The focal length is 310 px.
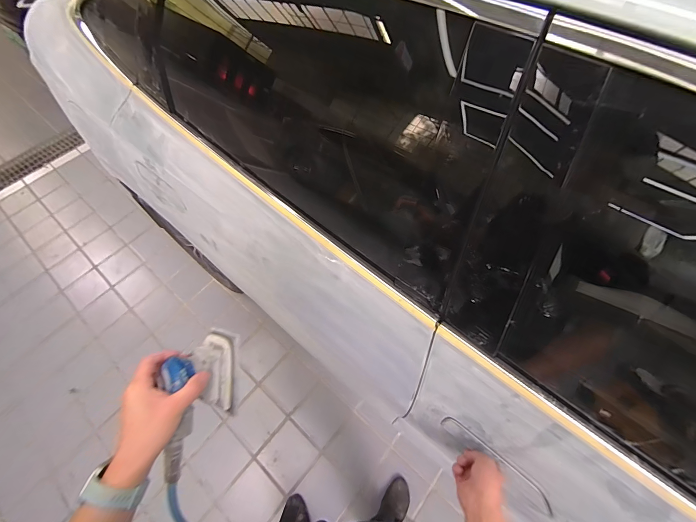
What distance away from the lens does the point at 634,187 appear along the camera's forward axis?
1.225 meters

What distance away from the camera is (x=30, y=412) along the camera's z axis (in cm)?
139.3

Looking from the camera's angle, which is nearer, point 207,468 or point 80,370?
point 207,468

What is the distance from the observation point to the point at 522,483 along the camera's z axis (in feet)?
1.803

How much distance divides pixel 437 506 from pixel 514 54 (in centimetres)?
150.9

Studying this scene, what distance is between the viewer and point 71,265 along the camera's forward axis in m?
1.784

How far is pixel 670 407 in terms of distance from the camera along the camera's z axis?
141.0cm

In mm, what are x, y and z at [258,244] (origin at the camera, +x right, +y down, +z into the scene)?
(-208, -39, 721)

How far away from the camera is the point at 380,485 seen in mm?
1249

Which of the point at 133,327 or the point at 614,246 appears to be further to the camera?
the point at 133,327

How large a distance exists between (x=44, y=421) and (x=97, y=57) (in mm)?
1502

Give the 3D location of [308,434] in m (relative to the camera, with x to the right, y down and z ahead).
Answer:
(-0.172, 0.762, 1.359)

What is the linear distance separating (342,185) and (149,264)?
130.8cm

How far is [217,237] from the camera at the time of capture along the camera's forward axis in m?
0.828

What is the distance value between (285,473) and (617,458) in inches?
48.72

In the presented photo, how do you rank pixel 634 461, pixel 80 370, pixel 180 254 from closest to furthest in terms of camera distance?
pixel 634 461, pixel 80 370, pixel 180 254

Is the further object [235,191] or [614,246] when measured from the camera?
[614,246]

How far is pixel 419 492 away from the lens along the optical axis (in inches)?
48.43

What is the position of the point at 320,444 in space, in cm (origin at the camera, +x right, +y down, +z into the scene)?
(-12.0, 79.4, 133.8)

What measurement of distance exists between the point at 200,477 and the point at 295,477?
406mm

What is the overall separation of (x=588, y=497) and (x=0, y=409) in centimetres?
218.1

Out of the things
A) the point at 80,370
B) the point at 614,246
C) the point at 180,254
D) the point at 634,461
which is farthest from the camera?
the point at 180,254

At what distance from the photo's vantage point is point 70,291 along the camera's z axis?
67.14 inches
